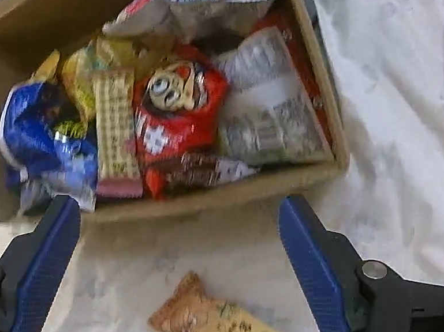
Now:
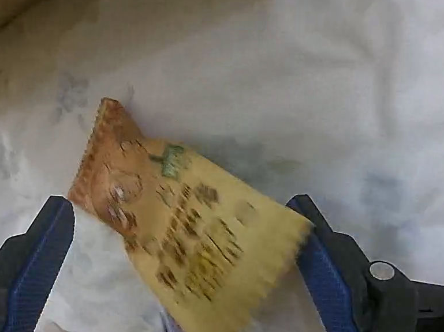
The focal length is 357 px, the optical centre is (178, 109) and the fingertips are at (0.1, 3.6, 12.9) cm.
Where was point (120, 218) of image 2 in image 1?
out of view
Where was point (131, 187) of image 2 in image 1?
[201, 319]
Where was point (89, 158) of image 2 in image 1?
[171, 301]
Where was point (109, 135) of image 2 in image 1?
[191, 291]
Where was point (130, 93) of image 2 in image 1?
[205, 271]
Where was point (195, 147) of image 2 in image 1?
[237, 306]
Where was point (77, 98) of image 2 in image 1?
[168, 265]
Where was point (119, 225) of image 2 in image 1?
out of view
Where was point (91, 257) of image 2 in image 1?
out of view
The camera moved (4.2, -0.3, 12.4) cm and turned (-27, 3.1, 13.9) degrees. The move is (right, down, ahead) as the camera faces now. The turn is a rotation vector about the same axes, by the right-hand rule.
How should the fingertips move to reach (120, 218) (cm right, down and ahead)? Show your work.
In image 1: out of view, so can't triangulate
Depth ≈ 13.5 cm
Right of the camera ≈ -2.3 cm
Down from the camera ≈ 4.3 cm
From the fingertips = (right, down, depth) - fingertips = (-2.3, 4.3, 13.5) - (0.1, 3.6, 12.9) = (-2.4, 0.7, 0.6) cm
Between the fingers? maybe
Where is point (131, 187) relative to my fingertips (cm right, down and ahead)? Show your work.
In image 1: (201, 319)
Lens distortion: too large to triangulate
Depth ≈ 13.1 cm
Right of the camera = (x - centre x) · depth / focal length = (131 - 178) · 13.1 / 357 = -1.7 cm
Down from the camera = (y - centre y) · depth / focal length = (187 - 109) · 13.1 / 357 = 2.9 cm
From the fingertips = (right, down, depth) - fingertips = (-1.7, 2.9, 13.1) - (0.1, 3.6, 12.9) = (-1.8, -0.7, 0.2) cm
Between the fingers? yes
